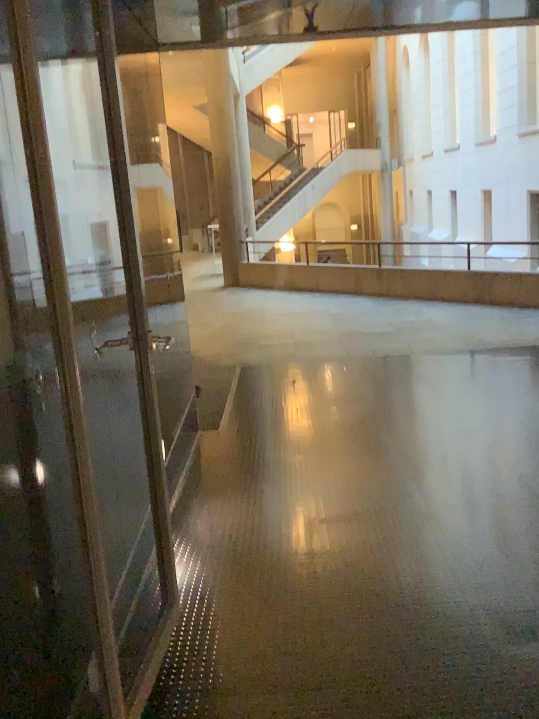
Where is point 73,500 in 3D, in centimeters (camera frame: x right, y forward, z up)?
(-52, 205, -38)

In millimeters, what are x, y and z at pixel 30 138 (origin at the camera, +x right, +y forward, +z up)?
(-567, 1796, 524)

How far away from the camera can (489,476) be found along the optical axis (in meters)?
4.07

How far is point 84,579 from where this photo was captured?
7.23ft

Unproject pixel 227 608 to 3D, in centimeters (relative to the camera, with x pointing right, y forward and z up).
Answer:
(-16, 298, -97)

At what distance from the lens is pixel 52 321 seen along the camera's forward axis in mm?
1966

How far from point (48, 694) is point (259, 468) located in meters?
2.34

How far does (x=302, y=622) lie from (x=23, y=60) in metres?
2.09

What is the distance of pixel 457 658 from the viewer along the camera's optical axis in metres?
2.51

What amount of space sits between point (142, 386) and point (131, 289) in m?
0.33

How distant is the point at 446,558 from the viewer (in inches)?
127

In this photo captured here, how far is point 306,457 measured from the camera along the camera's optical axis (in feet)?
15.2

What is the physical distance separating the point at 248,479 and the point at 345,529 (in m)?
0.89

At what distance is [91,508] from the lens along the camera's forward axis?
6.80 ft

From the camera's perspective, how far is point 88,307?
9.53 feet

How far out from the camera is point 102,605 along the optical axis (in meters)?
2.13

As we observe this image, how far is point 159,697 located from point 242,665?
31 cm
